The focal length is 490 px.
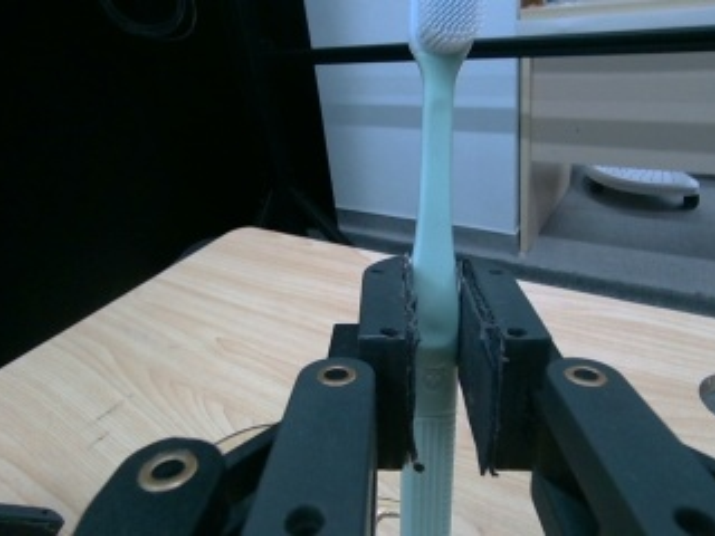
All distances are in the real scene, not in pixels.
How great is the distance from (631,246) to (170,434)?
1.528m

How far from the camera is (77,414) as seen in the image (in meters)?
0.391

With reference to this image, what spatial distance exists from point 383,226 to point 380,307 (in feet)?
5.808

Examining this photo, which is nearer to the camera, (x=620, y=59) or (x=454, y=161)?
(x=620, y=59)

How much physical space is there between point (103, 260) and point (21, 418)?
3.425 feet

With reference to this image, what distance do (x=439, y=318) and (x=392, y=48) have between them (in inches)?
47.98

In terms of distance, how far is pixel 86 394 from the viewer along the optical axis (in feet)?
1.345

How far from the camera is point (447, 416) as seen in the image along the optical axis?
0.102m

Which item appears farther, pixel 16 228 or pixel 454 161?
pixel 454 161

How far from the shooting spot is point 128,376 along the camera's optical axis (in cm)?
42.2

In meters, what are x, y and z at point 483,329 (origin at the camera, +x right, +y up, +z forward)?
(0.022, -0.011, 0.082)

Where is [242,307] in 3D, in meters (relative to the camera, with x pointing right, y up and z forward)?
(-0.111, -0.038, 0.485)

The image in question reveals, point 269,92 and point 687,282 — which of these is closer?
point 687,282

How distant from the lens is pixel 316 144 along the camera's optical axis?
162.5 cm

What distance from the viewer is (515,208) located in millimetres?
1508

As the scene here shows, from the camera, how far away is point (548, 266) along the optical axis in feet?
4.824

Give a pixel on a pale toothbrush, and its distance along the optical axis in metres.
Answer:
(434, 224), 0.102 metres

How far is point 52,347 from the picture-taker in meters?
0.476
